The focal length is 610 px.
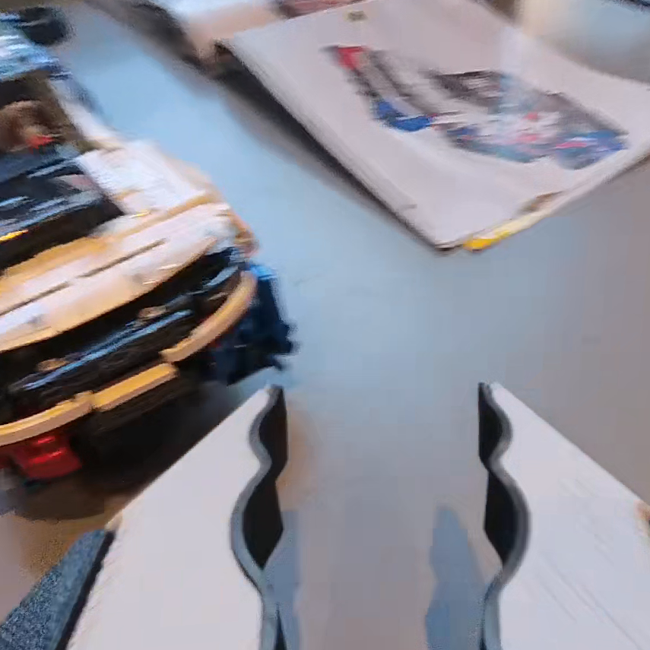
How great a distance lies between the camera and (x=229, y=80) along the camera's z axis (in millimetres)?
475

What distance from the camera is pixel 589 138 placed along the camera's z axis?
36.7 cm

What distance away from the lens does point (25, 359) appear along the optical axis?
191 mm

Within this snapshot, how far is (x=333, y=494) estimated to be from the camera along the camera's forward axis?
0.211 m

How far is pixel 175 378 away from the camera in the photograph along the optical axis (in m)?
0.199

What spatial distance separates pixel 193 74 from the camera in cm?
48.7

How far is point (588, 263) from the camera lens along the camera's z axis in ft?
0.954
